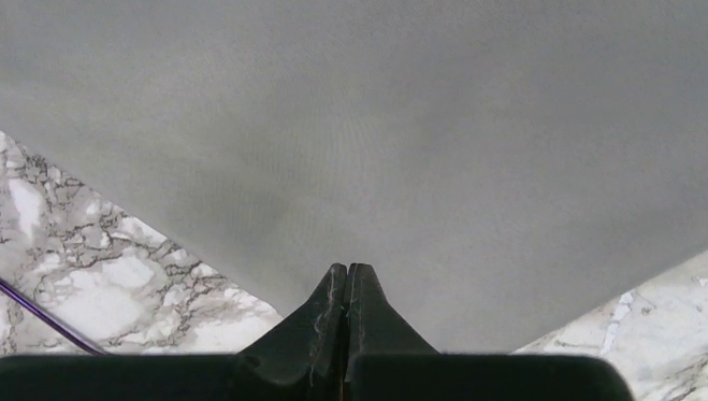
1. I need to know if the spot at <480, 306> is closer than 57 cm to the camera.
A. No
B. Yes
B
2. How far is the spot at <480, 306> away from the spot at <690, 88>?
A. 13.3 cm
B. 20.0 cm
A
3. In this picture, how far from the camera is the spot at <269, 297>?
A. 17.0 cm
B. 26.6 cm
C. 64.6 cm
D. 41.4 cm
B
